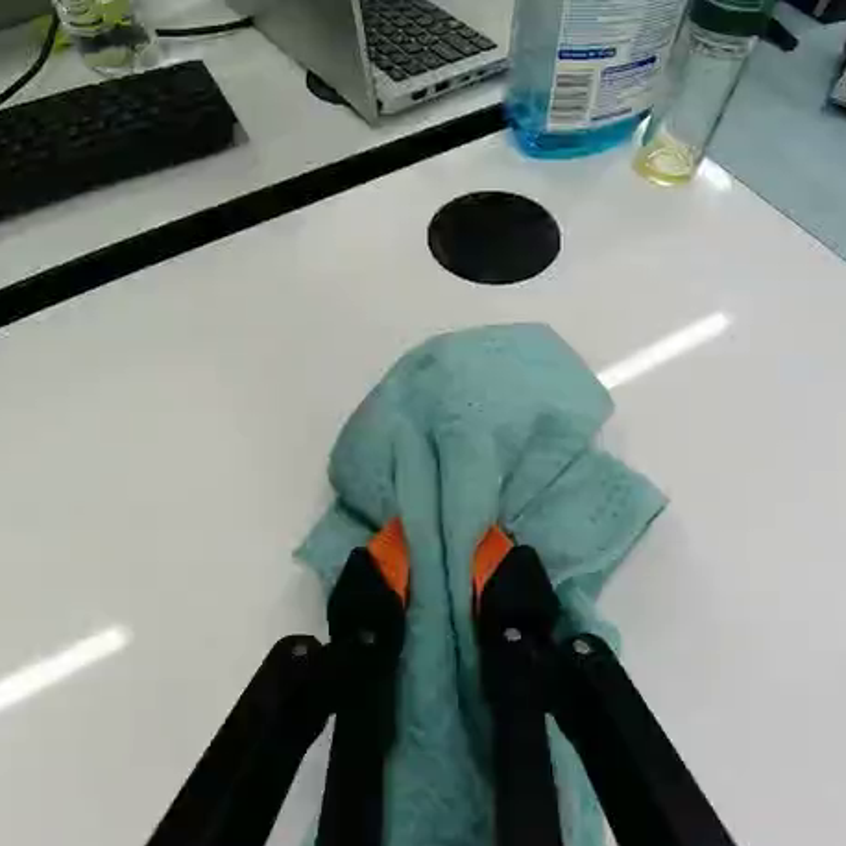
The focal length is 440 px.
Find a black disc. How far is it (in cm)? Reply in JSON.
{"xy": [488, 235], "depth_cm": 30.1}
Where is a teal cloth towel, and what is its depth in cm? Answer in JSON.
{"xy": [475, 433], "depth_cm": 14.8}
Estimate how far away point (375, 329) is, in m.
0.269
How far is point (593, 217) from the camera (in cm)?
31.0
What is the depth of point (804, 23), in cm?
205.5
